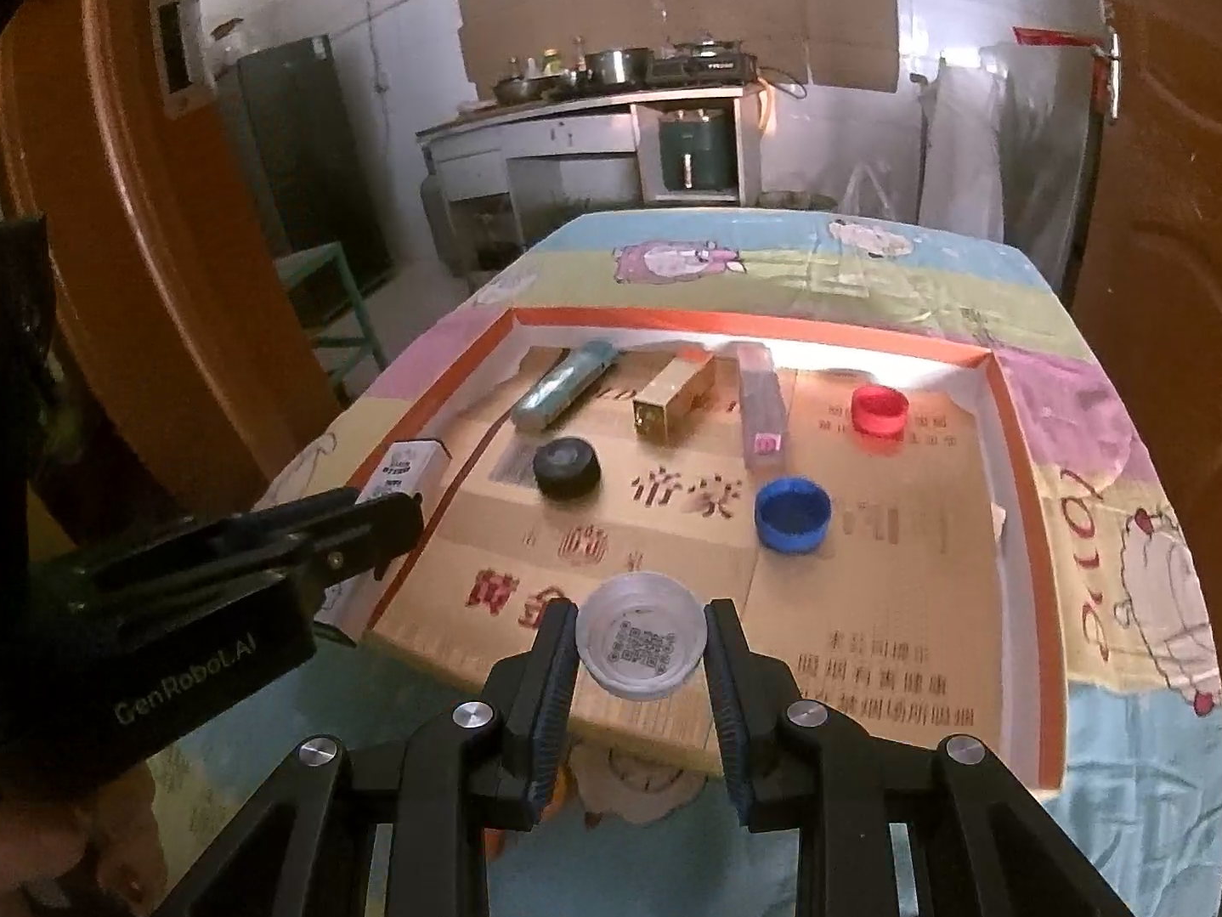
The true width of the black round lid is 29 millimeters.
The breadth of the white cap @ (642,626) is about 31 millimeters.
In this photo, of the blue cap @ (793,507) and the red cap @ (878,408), the more distant one is the red cap.
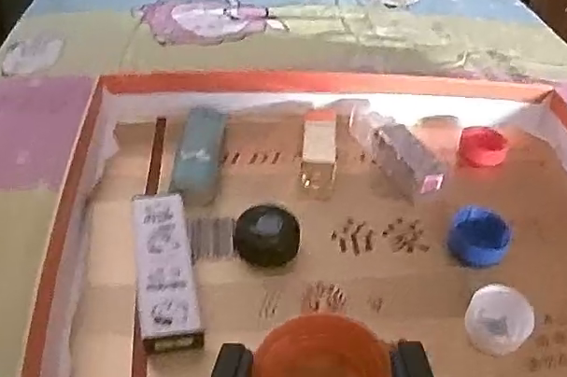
The true width of the black cap is 29 millimeters.
